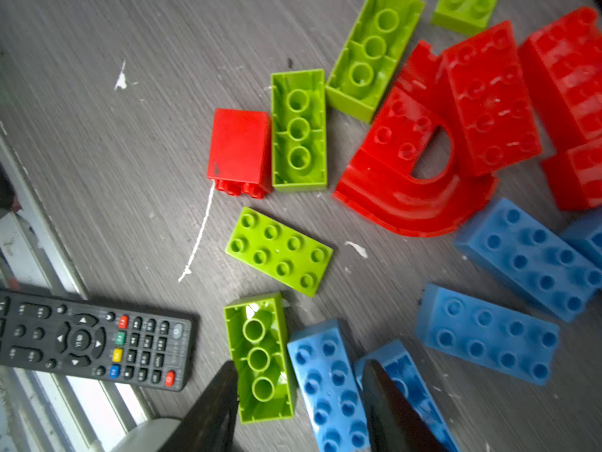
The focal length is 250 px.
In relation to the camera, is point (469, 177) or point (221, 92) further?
point (221, 92)

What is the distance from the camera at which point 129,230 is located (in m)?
0.184

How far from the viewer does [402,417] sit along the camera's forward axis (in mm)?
67

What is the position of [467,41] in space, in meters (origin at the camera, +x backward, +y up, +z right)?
(-0.126, 0.086, 0.084)

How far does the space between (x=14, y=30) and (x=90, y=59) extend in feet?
0.236

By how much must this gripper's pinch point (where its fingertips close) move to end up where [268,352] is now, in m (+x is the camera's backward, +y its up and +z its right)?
(-0.055, -0.019, -0.019)

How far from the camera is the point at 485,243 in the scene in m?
0.133

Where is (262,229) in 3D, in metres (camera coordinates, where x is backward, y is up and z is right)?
(-0.162, -0.003, -0.025)

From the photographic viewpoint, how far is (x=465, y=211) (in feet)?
0.486

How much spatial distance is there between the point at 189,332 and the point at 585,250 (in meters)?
0.233

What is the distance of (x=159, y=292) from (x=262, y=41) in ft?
0.589

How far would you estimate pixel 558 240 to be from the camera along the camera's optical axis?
0.434ft

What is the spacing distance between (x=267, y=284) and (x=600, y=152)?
0.197 m

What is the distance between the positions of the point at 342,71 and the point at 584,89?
0.128 meters

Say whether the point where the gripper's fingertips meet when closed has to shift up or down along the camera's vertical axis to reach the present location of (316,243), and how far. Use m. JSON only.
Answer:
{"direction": "up", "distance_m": 0.040}

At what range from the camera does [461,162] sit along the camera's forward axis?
0.469 feet

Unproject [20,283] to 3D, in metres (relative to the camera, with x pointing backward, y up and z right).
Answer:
(-0.191, -0.040, -0.210)

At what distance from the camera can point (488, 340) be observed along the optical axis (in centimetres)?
13.4

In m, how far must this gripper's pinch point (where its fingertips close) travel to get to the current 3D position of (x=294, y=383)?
0.077

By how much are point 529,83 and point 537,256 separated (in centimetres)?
9.7

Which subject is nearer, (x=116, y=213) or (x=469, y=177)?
(x=469, y=177)

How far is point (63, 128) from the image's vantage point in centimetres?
19.3

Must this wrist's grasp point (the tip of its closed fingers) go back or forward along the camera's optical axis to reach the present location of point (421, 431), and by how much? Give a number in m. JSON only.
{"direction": "back", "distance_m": 0.030}

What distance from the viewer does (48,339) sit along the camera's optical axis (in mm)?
167

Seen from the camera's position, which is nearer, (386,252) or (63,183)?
(386,252)
